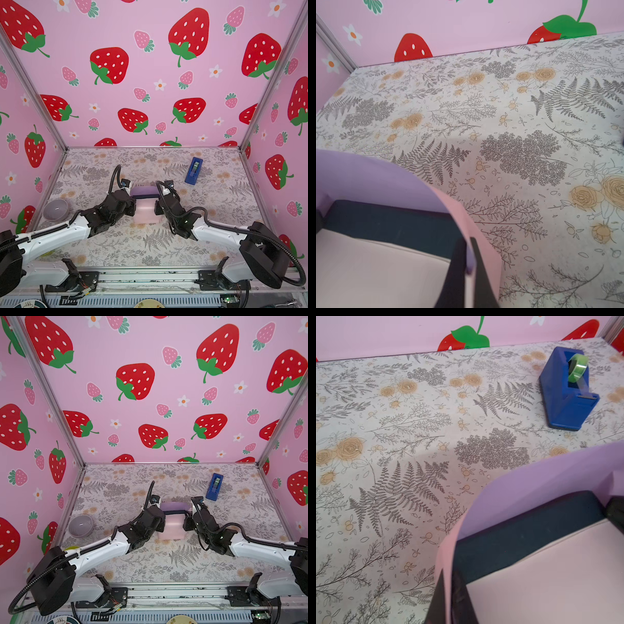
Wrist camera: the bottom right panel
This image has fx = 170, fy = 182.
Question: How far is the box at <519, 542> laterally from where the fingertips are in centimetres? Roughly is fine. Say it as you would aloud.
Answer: Right five centimetres.

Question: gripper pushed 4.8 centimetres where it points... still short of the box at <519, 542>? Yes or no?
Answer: No.

